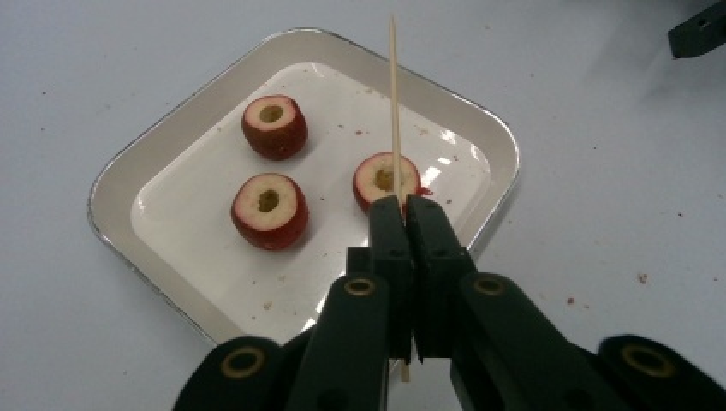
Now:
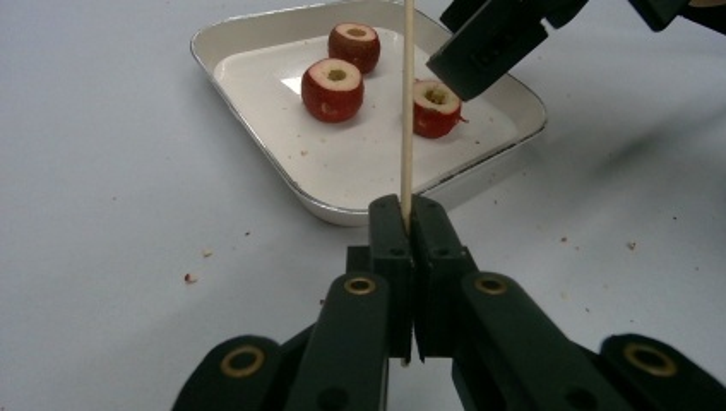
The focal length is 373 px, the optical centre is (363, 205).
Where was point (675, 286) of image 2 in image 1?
[696, 313]
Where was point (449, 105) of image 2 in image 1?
[404, 186]
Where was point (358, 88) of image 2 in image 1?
[298, 210]
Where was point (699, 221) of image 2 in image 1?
[705, 207]
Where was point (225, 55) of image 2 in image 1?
[135, 192]
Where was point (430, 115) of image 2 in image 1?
hidden
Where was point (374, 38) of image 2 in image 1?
[294, 116]
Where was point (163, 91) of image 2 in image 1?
[86, 275]
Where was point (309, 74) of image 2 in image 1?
[236, 214]
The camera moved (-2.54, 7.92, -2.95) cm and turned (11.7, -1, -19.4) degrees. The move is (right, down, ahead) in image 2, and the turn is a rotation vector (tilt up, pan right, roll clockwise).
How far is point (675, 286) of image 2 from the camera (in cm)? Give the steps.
Match in image 1: (696, 313)
Lens distortion: small
Corrected for the turn = (696, 313) rotated by (-11.7, 1, 19.4) degrees = (673, 529)
Disparity in y = 529 - 286 = 243 px
Pixels from centre = 529 - 205 = 324 px
Depth = (focal length × move down - pixels from centre × move ahead) / disparity = (373 × 7.92 - 324 × (-2.95)) / 243 = (2954.16 - (-955.8)) / 243 = 3909.96 / 243 = 16.1 cm
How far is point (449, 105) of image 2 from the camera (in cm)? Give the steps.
Match in image 1: (404, 186)
Lens distortion: small
Corrected for the turn = (404, 186) rotated by (-11.7, 1, 19.4) degrees = (402, 277)
Disparity in y = 277 - 105 = 172 px
Pixels from centre = 277 - 205 = 72 px
Depth = (focal length × move down - pixels from centre × move ahead) / disparity = (373 × 7.92 - 72 × (-2.95)) / 172 = (2954.16 - (-212.4)) / 172 = 3166.56 / 172 = 18.4 cm
